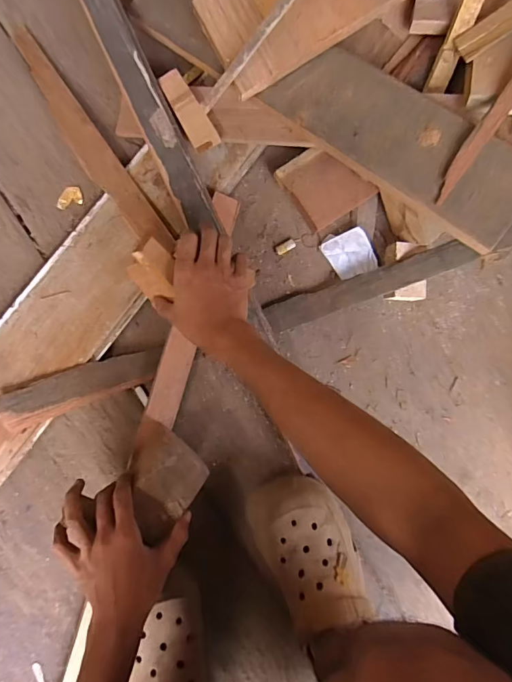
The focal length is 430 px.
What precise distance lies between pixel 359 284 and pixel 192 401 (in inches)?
10.88

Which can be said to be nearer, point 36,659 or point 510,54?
point 510,54

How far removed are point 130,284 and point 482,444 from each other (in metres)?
0.539

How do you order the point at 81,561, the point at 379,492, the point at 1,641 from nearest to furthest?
the point at 379,492, the point at 81,561, the point at 1,641

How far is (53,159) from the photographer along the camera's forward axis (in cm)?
55.4

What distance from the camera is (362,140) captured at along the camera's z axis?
1.602 ft

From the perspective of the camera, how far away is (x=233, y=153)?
57.4 centimetres

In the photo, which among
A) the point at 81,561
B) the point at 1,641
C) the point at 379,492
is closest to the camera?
the point at 379,492

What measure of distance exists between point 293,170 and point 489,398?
42.7cm

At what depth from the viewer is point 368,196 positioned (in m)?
0.594

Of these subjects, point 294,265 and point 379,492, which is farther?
point 294,265

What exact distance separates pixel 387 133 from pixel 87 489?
569 mm

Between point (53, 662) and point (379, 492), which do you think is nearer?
point (379, 492)

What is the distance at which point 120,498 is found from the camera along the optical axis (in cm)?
46.1

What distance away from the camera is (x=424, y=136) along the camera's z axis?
0.482 meters

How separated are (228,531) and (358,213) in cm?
47.1

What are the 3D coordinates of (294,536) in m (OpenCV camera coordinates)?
(0.044, 0.228, 0.525)

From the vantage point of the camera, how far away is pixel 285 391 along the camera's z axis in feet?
1.339

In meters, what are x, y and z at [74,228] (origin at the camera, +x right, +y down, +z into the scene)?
(-0.243, -0.151, 0.550)

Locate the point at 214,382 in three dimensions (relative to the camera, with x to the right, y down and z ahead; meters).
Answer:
(-0.057, 0.055, 0.581)

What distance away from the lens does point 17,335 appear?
52.6 centimetres

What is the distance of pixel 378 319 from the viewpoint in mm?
617

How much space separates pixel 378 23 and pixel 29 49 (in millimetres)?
466
